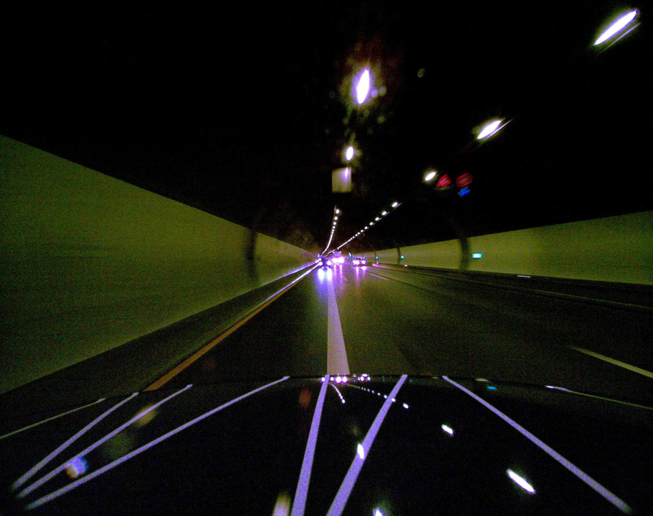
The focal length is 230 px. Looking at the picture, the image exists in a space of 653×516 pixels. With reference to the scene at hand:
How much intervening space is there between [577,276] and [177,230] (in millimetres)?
17678

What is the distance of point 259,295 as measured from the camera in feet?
33.3

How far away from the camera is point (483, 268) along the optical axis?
18.9 meters

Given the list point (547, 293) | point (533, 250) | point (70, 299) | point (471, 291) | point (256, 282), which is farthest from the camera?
point (533, 250)

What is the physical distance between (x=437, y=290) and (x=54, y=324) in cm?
1126

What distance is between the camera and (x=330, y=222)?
37041mm

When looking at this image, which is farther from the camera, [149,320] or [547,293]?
[547,293]

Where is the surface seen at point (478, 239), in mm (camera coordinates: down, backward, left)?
(-1776, -19484, -12808)

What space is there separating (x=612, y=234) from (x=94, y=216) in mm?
18010

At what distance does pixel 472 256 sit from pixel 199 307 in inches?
857

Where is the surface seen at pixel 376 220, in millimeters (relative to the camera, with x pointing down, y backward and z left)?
(-6560, -37975, -8006)

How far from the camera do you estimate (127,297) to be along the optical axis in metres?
4.43

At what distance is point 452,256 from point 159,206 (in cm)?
2514

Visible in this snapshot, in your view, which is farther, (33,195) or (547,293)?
(547,293)

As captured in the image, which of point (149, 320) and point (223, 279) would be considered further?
point (223, 279)

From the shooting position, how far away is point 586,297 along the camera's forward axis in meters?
6.58

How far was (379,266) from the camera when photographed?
3357 centimetres

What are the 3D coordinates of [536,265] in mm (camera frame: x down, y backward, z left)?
(305, -14113, -12833)

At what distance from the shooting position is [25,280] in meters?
3.00

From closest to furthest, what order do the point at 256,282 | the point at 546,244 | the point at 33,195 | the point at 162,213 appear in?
the point at 33,195, the point at 162,213, the point at 256,282, the point at 546,244

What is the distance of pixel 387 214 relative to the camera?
31480 mm

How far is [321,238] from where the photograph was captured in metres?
52.8

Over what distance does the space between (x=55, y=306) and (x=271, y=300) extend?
634 centimetres
